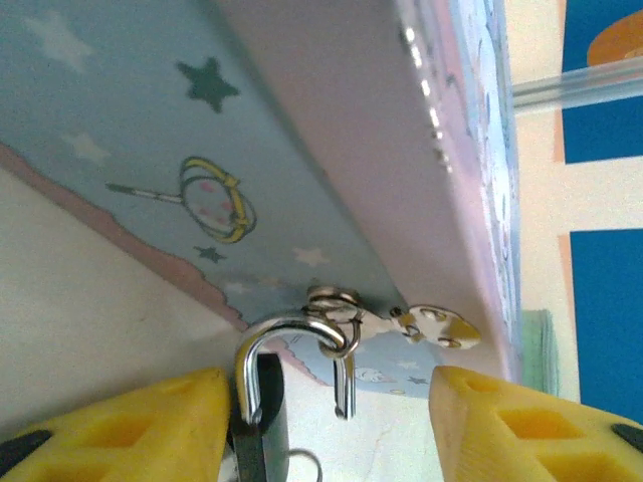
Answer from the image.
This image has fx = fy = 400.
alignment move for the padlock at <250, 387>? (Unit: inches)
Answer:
The offset is 0.7 inches to the left and 0.1 inches up.
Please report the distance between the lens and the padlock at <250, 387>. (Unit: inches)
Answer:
It's roughly 3.6 inches from the lens.
